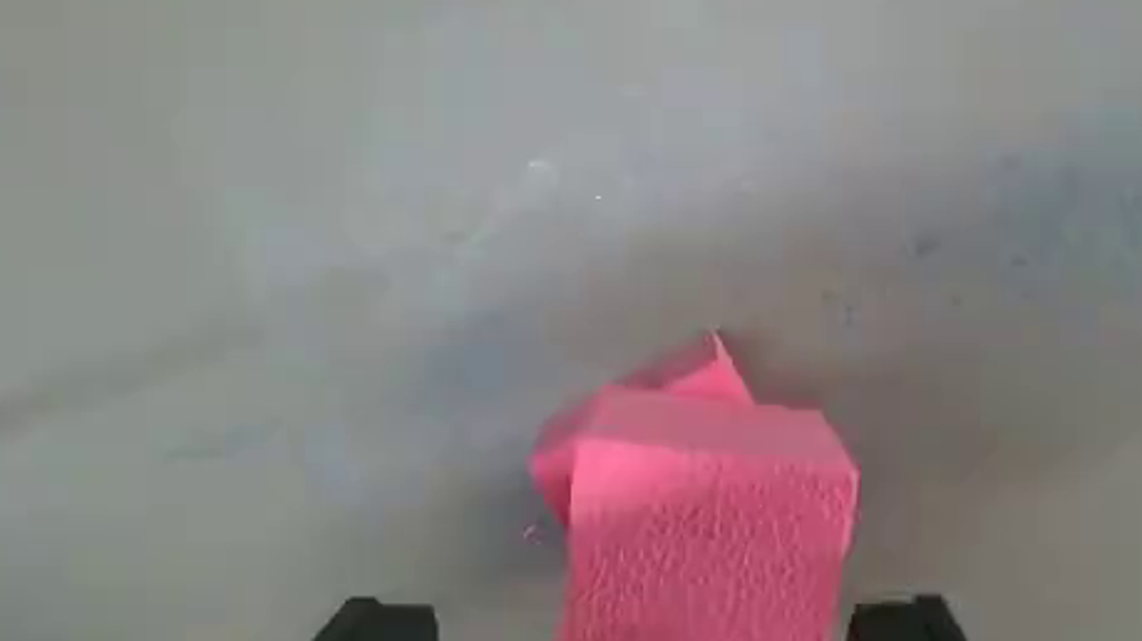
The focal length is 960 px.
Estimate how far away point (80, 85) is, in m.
0.302
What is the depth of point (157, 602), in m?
0.321
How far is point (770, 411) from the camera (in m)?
0.277
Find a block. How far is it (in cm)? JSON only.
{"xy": [711, 505], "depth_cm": 20.0}
